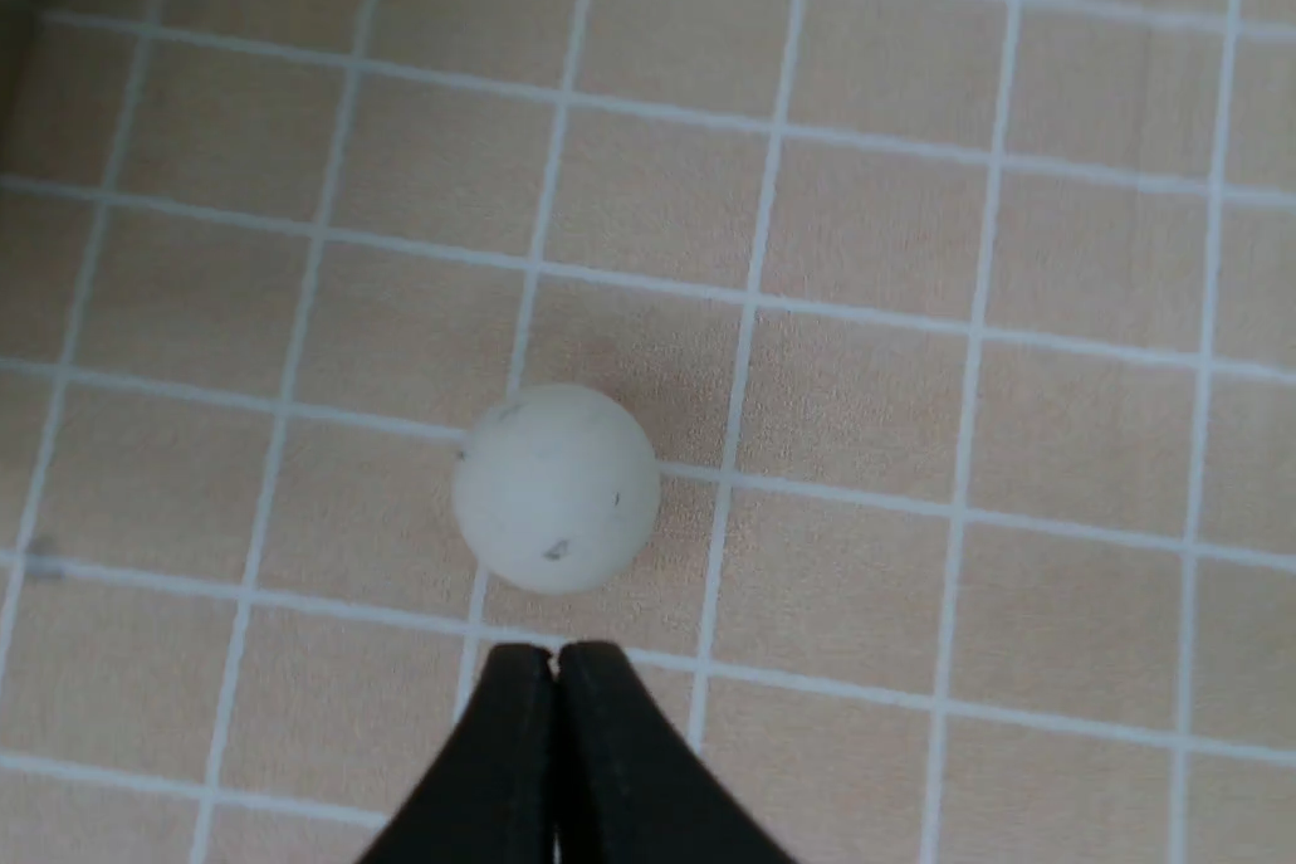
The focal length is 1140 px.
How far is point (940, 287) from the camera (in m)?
0.245
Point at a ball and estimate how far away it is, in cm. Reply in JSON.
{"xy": [556, 478], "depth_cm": 20.1}
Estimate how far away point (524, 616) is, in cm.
23.5
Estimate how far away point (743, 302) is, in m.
0.245
